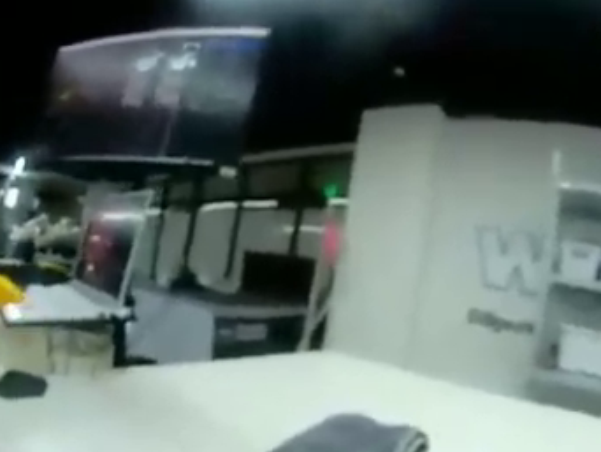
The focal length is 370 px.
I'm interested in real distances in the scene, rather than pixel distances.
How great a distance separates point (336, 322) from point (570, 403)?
194.2 centimetres

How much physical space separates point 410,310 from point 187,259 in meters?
3.598

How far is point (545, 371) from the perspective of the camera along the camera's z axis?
1.679 metres

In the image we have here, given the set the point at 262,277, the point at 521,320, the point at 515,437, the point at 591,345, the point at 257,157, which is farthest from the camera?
the point at 257,157

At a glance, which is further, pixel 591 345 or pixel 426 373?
pixel 426 373

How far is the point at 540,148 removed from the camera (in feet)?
8.185

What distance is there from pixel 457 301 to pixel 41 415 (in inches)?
108.16

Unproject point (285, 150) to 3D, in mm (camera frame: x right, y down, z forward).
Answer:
(-189, -957, 4641)

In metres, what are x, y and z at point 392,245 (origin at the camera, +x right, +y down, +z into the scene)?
(0.710, 0.137, 2.835)

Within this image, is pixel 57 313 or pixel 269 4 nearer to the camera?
pixel 57 313

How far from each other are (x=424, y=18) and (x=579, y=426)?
2.448m

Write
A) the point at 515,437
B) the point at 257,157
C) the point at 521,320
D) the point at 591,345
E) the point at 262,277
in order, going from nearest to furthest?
the point at 515,437, the point at 591,345, the point at 521,320, the point at 262,277, the point at 257,157

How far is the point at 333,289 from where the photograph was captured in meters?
3.039

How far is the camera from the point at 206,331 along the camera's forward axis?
2303mm

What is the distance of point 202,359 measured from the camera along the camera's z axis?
2.292 metres

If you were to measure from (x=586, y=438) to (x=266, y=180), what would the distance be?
14.711 ft

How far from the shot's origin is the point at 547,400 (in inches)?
77.44

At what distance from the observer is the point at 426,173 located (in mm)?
2815

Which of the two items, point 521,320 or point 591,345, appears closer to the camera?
point 591,345

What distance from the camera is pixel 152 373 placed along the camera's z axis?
0.706 m

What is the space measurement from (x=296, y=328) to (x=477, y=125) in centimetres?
231.0

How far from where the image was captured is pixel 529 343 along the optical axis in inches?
87.45

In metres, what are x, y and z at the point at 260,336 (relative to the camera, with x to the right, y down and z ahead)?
(-0.298, 0.814, 2.676)
